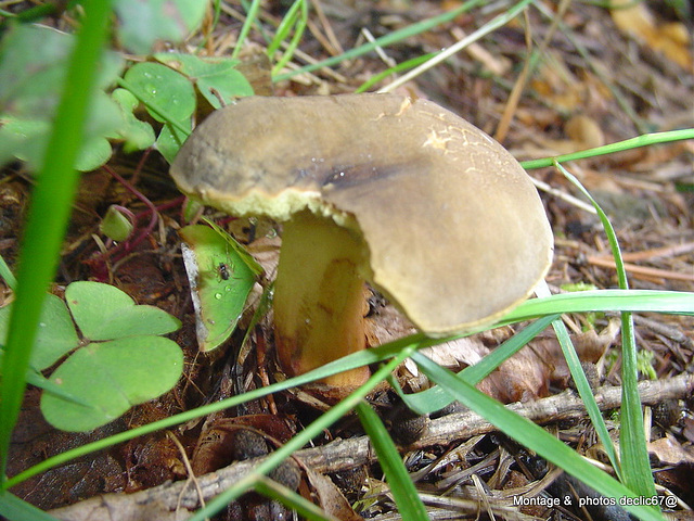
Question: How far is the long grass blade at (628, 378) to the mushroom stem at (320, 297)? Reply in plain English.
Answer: About 55 mm, straight-line.

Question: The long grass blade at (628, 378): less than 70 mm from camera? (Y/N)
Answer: N

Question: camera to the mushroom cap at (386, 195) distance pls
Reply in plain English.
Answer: The camera is 99 mm from the mushroom cap at (386, 195).

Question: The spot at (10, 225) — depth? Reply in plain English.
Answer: Around 135 mm.

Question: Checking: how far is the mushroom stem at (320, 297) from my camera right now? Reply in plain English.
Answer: Depth: 119 mm.

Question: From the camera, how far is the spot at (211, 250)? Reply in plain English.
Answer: Looks like 127 mm.

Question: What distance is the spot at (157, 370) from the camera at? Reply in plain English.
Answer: Somewhere near 107 mm.

